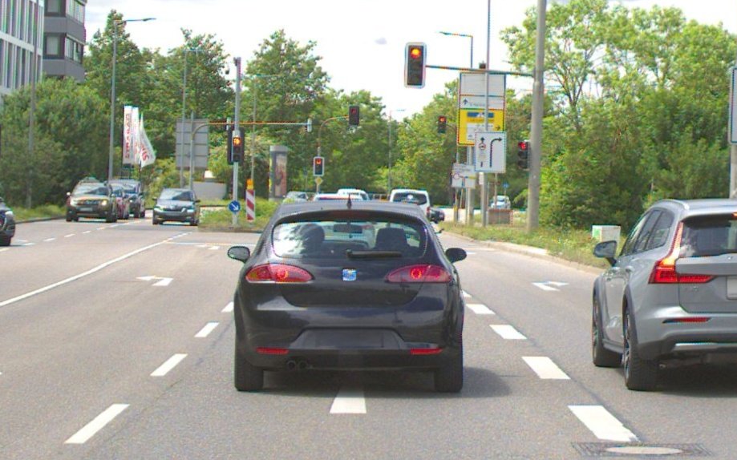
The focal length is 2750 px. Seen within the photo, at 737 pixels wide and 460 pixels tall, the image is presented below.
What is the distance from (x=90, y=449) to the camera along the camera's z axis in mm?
16088

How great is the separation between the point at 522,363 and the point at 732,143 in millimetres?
25435

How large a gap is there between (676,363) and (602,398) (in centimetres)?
61

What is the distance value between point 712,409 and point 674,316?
88cm

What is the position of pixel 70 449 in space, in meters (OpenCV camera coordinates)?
(-1.73, 1.27, 16.06)

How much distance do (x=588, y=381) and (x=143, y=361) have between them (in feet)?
13.8

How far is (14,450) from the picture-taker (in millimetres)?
15970

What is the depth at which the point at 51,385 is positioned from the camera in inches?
823

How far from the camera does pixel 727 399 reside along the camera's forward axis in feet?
65.5

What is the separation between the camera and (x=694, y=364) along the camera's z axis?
806 inches

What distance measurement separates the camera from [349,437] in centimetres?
1695

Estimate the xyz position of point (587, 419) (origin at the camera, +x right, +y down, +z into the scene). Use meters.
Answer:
(1.47, 1.26, 18.39)

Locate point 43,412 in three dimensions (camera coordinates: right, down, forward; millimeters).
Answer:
(-2201, 1231, 18683)

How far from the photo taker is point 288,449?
1614 centimetres

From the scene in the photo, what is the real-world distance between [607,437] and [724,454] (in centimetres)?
119

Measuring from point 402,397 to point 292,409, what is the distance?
162 centimetres

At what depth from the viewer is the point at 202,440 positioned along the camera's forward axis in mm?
16711

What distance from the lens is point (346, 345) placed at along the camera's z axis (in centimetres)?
1941
